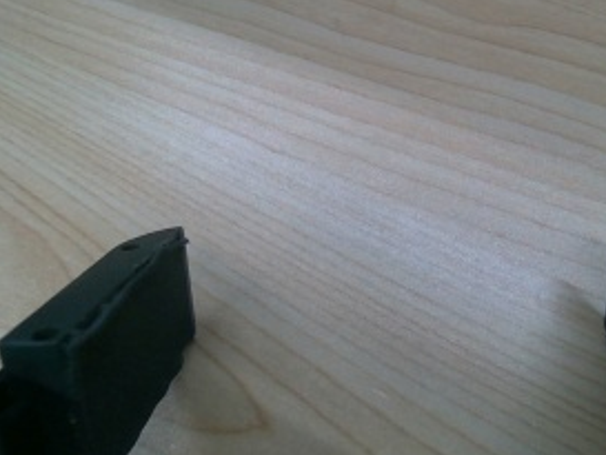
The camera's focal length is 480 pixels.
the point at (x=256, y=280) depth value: 4.4 inches.
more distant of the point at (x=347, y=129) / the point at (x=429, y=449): The point at (x=347, y=129).
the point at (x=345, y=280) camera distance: 4.3 inches.
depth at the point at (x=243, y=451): 3.7 inches.
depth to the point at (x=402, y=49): 5.5 inches.
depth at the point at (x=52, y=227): 4.8 inches.
